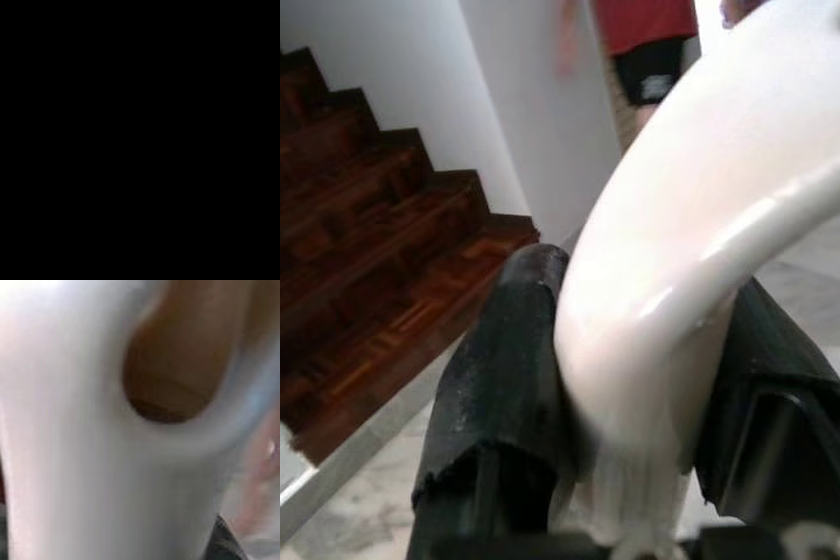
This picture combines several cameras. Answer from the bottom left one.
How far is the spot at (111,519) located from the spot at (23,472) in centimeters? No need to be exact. 1 cm
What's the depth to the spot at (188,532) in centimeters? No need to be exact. 6 cm
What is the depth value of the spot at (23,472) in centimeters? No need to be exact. 6 cm
